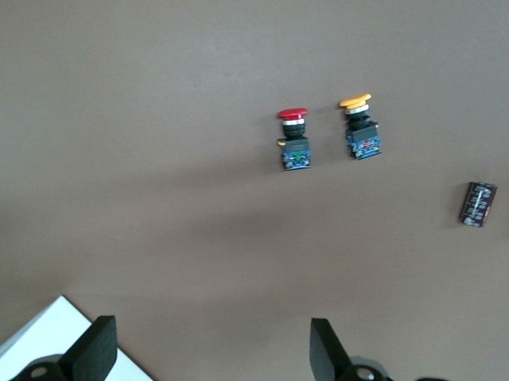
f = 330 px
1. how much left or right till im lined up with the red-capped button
Right: 8.8 centimeters.
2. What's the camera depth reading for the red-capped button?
42.4 centimeters.
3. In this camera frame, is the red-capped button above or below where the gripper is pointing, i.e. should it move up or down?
Up.
